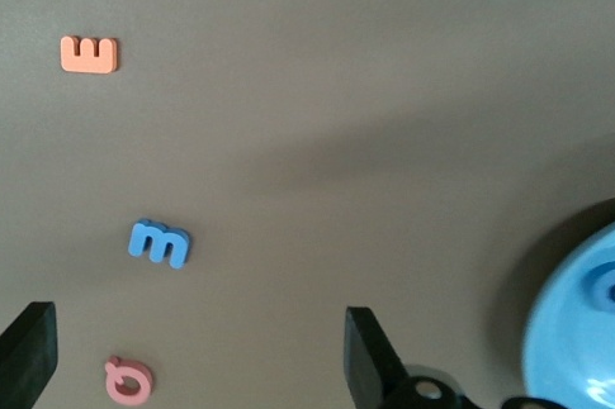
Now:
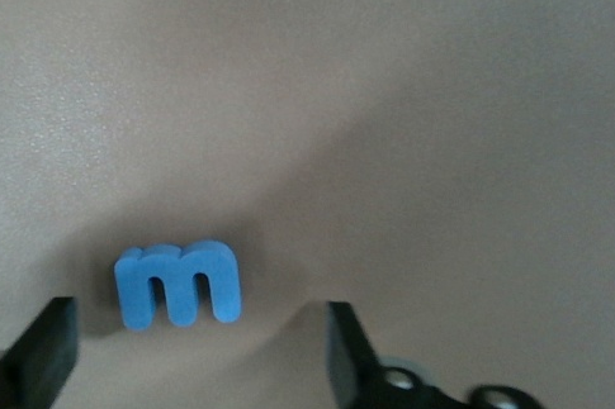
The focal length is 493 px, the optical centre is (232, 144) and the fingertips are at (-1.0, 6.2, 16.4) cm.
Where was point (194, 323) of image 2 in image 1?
[159, 262]
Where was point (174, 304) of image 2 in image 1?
[154, 251]
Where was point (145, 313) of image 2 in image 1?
[139, 249]
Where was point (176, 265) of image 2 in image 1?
[161, 235]
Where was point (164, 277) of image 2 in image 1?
[153, 238]
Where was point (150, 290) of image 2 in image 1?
[145, 241]
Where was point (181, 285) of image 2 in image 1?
[160, 245]
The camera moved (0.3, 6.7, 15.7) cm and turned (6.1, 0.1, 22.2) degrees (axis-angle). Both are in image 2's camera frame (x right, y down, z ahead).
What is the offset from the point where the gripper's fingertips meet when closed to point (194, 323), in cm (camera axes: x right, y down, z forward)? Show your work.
In image 1: (159, 262)
Lens distortion: small
With the camera's turn undone = (159, 262) rotated by (-6.1, -0.1, -22.2) degrees = (218, 338)
Disparity in x = 218 - 194 = 24 px
Pixels from centre = 218 - 232 = -14 px
Depth = (focal length · move right - pixels from centre · move ahead) / disparity = (493 · 0.3 - (-14) · 15.7) / 24 = (147.9 - (-219.8)) / 24 = 367.7 / 24 = 15.3 cm
Right of the camera = (x - centre x) · depth / focal length = (194 - 232) · 15.3 / 493 = -1.2 cm
Down from the camera = (y - centre y) · depth / focal length = (323 - 144) · 15.3 / 493 = 5.6 cm
Offset = (right, down, depth) - fingertips = (-1.2, 5.6, 15.3) - (-1.0, 6.2, 16.4) = (-0.2, -0.6, -1.1) cm
Is that point where the fingertips would close? yes
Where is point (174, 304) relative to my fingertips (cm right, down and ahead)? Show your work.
In image 1: (154, 251)
Lens distortion: small
With the camera's turn undone = (154, 251) rotated by (-6.1, -0.1, -22.2) degrees = (209, 329)
Disparity in x = 209 - 174 = 35 px
Pixels from centre = 209 - 232 = -23 px
Depth = (focal length · move right - pixels from centre · move ahead) / disparity = (493 · 0.3 - (-23) · 15.7) / 35 = (147.9 - (-361.1)) / 35 = 509 / 35 = 14.5 cm
Right of the camera = (x - centre x) · depth / focal length = (174 - 232) · 14.5 / 493 = -1.7 cm
Down from the camera = (y - centre y) · depth / focal length = (304 - 144) · 14.5 / 493 = 4.7 cm
Offset = (right, down, depth) - fingertips = (-1.7, 4.7, 14.5) - (-1.0, 6.2, 16.4) = (-0.7, -1.5, -1.9) cm
Is that point where the fingertips would close? maybe
